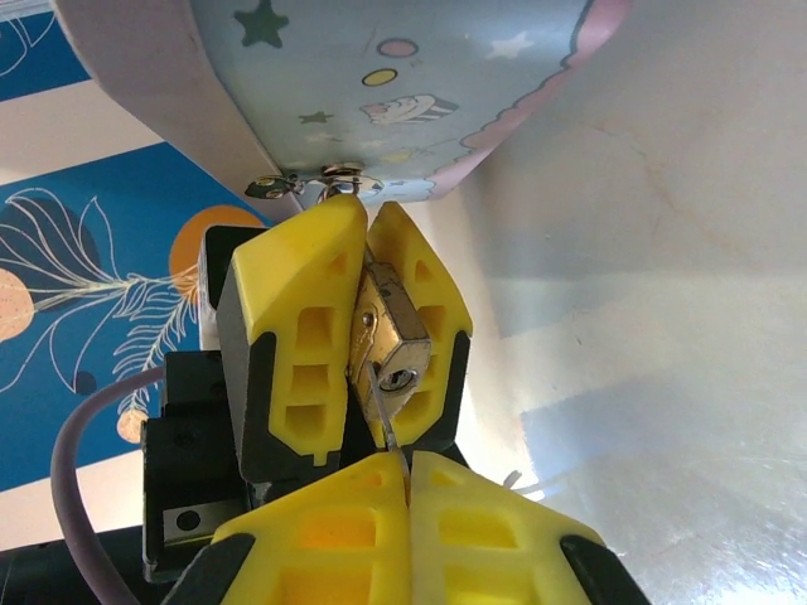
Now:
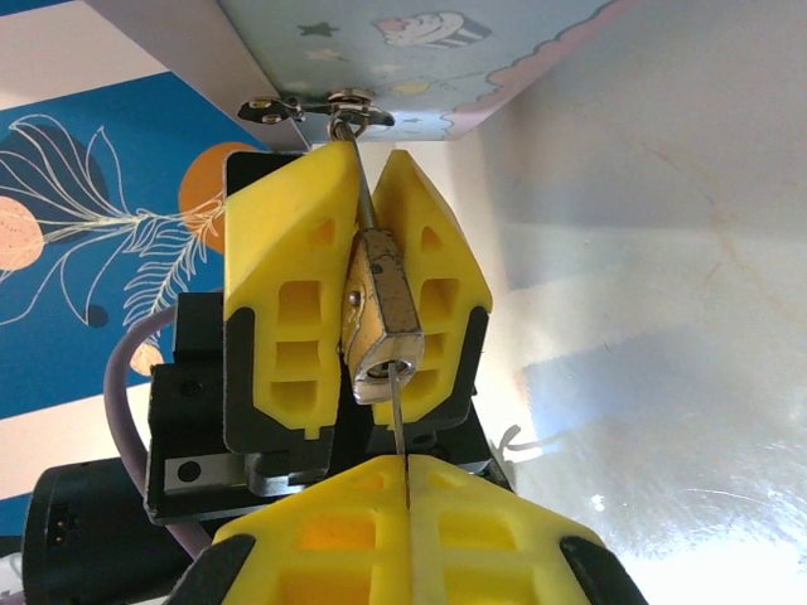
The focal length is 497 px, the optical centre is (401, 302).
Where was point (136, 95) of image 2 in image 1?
[129, 165]
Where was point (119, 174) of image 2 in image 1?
[110, 241]
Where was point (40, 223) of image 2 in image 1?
[31, 292]
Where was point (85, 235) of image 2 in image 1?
[75, 301]
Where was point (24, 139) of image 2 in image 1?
[19, 212]
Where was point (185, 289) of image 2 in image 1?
[175, 349]
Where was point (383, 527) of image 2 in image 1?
on the gripper
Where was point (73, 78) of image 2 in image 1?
[69, 153]
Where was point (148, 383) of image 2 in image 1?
[136, 451]
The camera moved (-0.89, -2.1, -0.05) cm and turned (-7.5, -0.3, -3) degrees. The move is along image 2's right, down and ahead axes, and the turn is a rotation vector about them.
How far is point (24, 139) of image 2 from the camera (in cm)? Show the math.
In image 1: (19, 212)
Lens distortion: small
With the camera's turn undone = (19, 212) rotated by (7.5, 0.3, 3) degrees = (17, 123)
Disparity in y = 123 − 139 = -16 px
Pixels from centre = 123 − 302 = -179 px
Depth = (focal length × move down − pixels from centre × move ahead) / disparity = (497 × (-2.1) − (-179) × (-0.05)) / (-16) = (-1043.7 − 8.95) / (-16) = -1052.65 / (-16) = 65.8 cm
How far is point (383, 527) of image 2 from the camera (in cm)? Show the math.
In image 1: it moves with the camera, so can't triangulate
Depth ≈ 6.6 cm
